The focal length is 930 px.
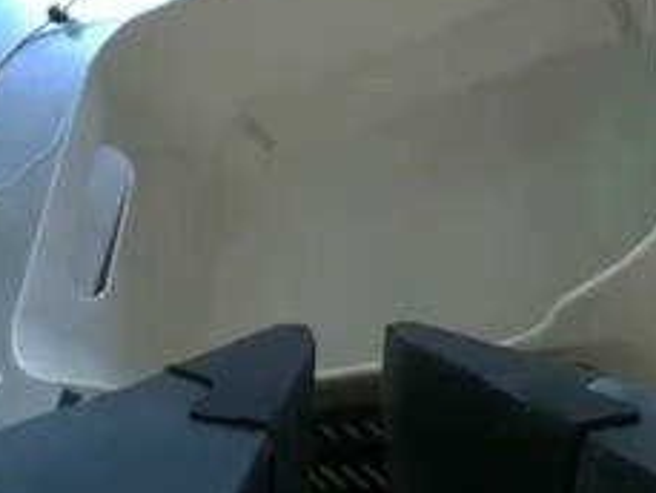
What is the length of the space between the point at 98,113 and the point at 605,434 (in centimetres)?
29.3

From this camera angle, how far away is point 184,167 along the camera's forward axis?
37.4cm

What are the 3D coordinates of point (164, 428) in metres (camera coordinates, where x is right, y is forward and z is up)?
(-0.012, 0.066, -0.013)

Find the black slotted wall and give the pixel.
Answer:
[342, 451]

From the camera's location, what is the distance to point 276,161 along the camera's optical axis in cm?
38.7

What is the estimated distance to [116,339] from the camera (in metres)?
0.321

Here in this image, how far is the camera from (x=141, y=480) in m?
0.053

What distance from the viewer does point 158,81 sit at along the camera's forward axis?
356mm

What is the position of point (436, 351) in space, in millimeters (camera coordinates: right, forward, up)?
(10, 91, -10)

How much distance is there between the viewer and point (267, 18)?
345mm

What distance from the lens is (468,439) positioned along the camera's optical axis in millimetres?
80

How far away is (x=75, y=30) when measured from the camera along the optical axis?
2.429 metres

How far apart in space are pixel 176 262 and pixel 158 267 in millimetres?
11
